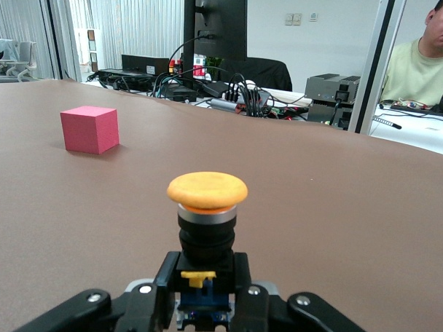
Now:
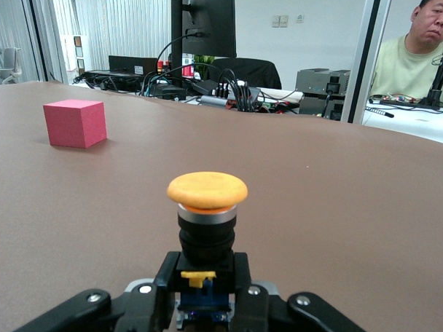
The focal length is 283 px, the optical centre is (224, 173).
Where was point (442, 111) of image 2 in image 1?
out of view
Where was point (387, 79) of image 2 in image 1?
[399, 83]
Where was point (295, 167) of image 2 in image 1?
[300, 179]
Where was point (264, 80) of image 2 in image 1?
[275, 80]
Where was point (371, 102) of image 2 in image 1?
[382, 107]
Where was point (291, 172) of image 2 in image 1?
[295, 185]
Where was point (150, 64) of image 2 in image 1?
[162, 64]
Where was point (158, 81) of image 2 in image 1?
[169, 82]
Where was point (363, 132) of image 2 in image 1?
[370, 143]
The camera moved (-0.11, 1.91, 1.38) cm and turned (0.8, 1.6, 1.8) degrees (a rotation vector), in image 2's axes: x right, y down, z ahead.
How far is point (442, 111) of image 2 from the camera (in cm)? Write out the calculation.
Same point in image 1: out of view, so can't triangulate
Depth by eye ≈ 101.5 cm
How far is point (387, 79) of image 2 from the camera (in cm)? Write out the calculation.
Same point in image 1: (399, 83)
Lens distortion: small
Without the rotation = (399, 83) rotated by (-0.8, -1.6, -1.8) degrees = (385, 84)
Shift in y = 84 − 79 = 5 px, too small to triangulate
Depth by eye ≈ 151.9 cm
